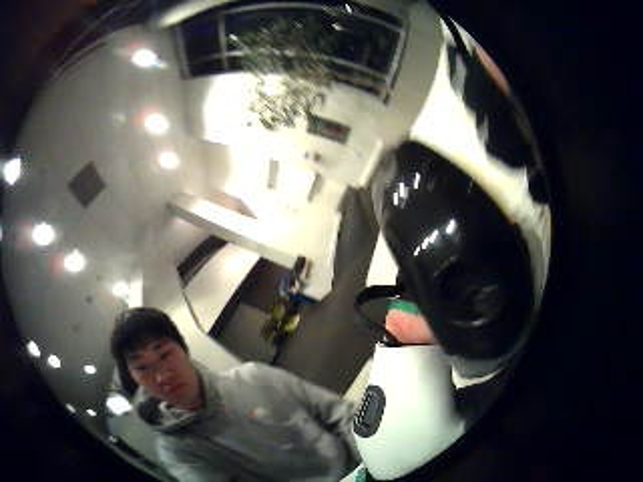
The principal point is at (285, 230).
Query: What depth would a depth sensor at the camera report for the spot at (185, 187)?
(1) 7.6 metres
(2) 1.8 metres
(3) 0.9 metres
(4) 3.7 metres
Result: 4
Query: Find the depth of the spot at (330, 221).
(1) 6.5 metres
(2) 3.4 metres
Result: 2
Query: Say which is nearer to the lens: the spot at (189, 246) or the spot at (236, 155).
(1) the spot at (236, 155)
(2) the spot at (189, 246)
Result: 1
Query: Is the spot at (147, 246) out past 2 metres from the camera?
(1) Yes
(2) No
Result: 1
